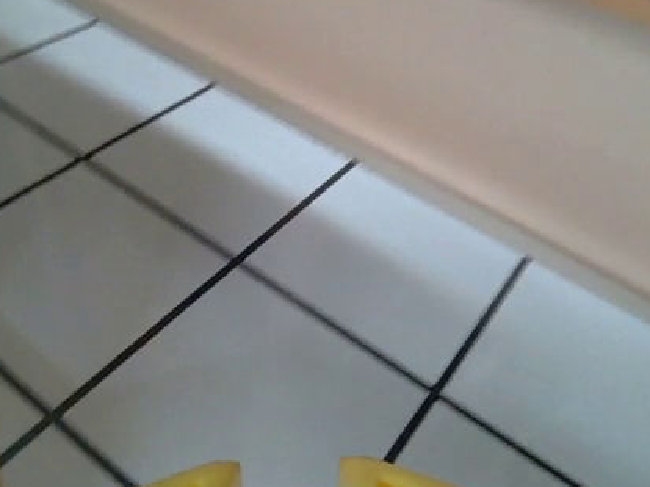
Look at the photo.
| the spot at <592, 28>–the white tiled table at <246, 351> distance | 199mm |
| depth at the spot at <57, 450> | 198mm |
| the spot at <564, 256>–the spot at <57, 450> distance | 242mm |
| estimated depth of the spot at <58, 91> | 334mm |
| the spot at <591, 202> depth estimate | 311mm |
